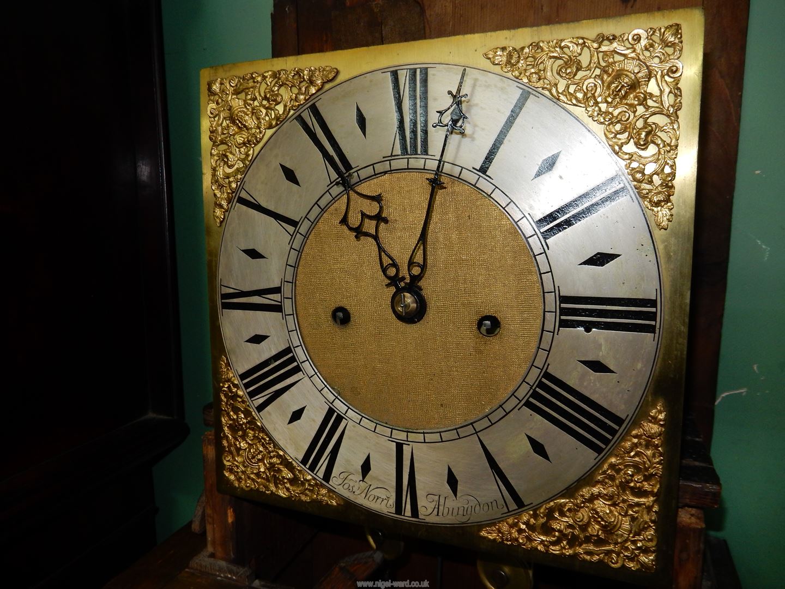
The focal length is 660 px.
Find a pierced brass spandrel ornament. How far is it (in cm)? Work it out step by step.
Location: (618, 97)
Opposite edges: (556, 39), (676, 155)
Size in the image = √((676 − 556)² + (155 − 39)²) = 167 px
Actual size ≈ 7.8 cm
Depth = focal length × actual size / size in the image = 660 × 7.8 / 167 = 30.8 cm
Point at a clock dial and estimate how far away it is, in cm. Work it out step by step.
Location: (484, 290)
Opposite edges: (330, 89), (547, 497)
Size in the image = √((547 − 330)² + (497 − 89)²) = 462 px
Actual size ≈ 24.3 cm
Depth = focal length × actual size / size in the image = 660 × 24.3 / 462 = 34.7 cm
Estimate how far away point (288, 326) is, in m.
0.378
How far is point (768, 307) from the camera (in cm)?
38.8
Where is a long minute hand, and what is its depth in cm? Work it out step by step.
Location: (435, 182)
Opposite edges: (410, 286), (464, 67)
Size in the image = √((464 − 410)² + (286 − 67)²) = 226 px
Actual size ≈ 11.8 cm
Depth = focal length × actual size / size in the image = 660 × 11.8 / 226 = 34.5 cm
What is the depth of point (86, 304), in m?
0.471
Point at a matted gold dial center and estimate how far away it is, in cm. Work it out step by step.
Location: (450, 319)
Opposite edges: (372, 180), (464, 421)
Size in the image = √((464 − 372)² + (421 − 180)²) = 258 px
Actual size ≈ 13.7 cm
Depth = focal length × actual size / size in the image = 660 × 13.7 / 258 = 35.0 cm
